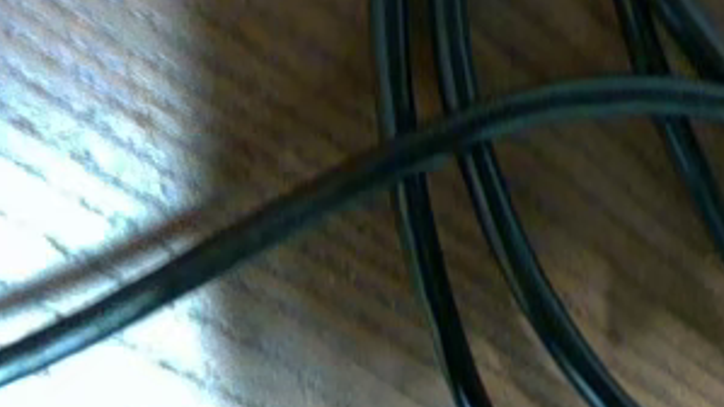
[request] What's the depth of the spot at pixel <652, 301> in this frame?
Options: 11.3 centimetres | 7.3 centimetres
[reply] 11.3 centimetres
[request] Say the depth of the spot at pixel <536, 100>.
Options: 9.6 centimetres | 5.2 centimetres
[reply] 9.6 centimetres
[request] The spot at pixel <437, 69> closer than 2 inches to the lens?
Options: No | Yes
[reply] No
